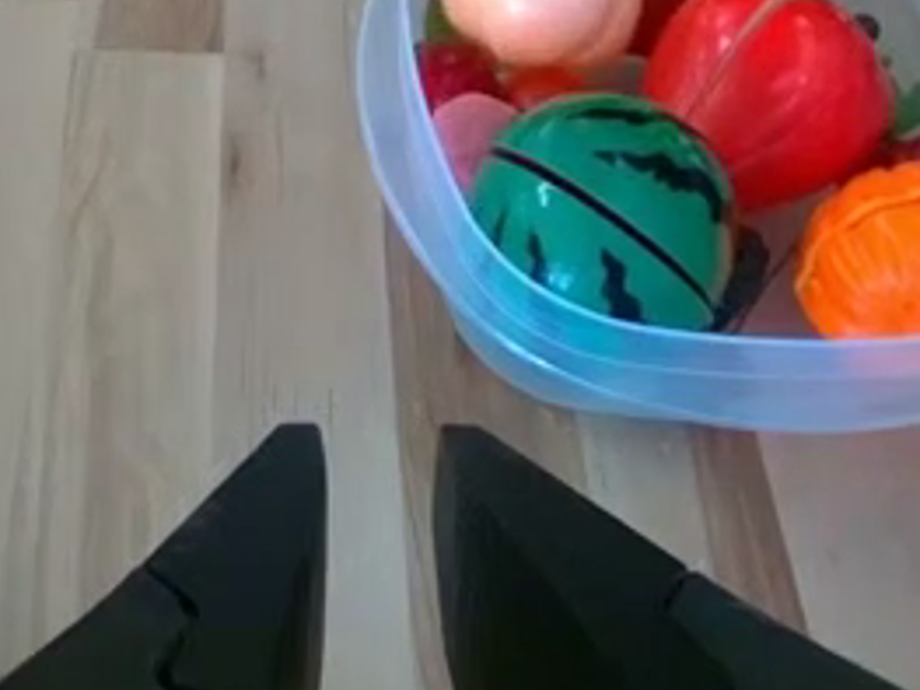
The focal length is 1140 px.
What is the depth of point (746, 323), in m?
0.28
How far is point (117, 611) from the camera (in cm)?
6.9
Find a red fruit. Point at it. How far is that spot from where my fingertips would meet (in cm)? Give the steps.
Where the fingertips would meet: pixel (401, 485), depth: about 11.0 cm
Red fruit: pixel (767, 75), depth: about 25.6 cm
Forward = object depth - fingertip depth = 25.6 - 11.0 = 14.6 cm
Right of the fingertips: about 9.7 cm
Down from the fingertips: about -6.7 cm
Distance = sqrt(forward^2 + right^2 + down^2) = sqrt(14.6^2 + 9.7^2 + (-6.7)^2) = 18.8 cm
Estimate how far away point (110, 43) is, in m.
0.33
